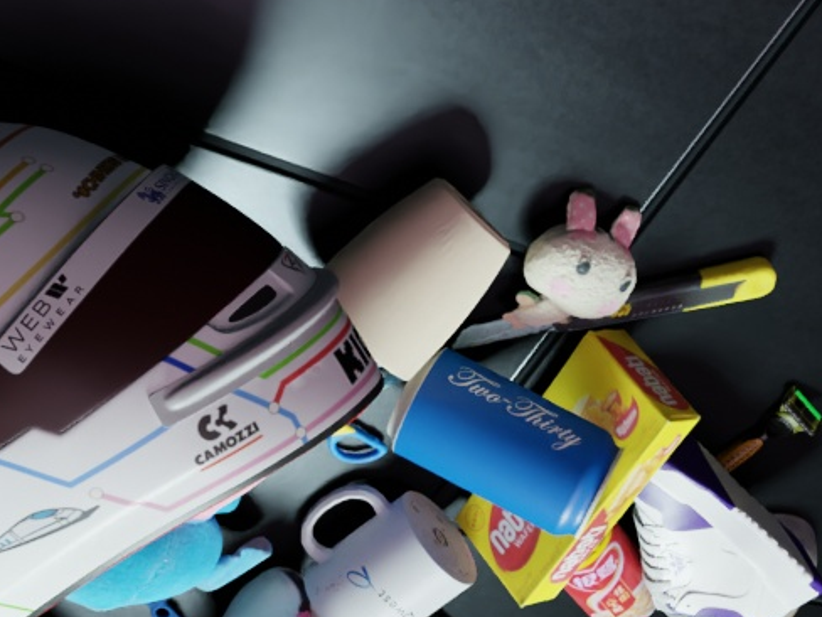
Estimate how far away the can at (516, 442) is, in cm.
103.4
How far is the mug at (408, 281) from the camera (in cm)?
95.3
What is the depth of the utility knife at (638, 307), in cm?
106.6
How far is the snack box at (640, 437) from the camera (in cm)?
111.4
